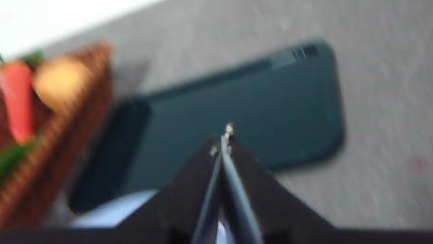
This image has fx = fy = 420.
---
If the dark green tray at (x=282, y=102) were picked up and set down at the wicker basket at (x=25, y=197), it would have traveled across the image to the left.
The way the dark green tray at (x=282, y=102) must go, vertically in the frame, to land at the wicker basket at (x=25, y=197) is down.
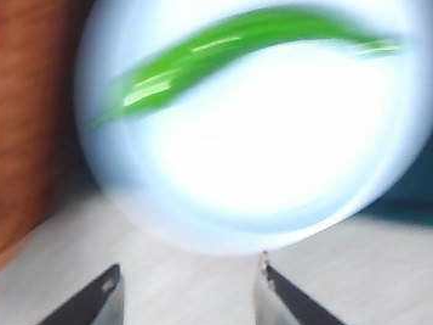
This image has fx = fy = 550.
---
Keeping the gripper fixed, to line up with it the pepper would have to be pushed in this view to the left.
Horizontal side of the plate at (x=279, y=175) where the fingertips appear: left
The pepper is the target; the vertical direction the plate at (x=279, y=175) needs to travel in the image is up.
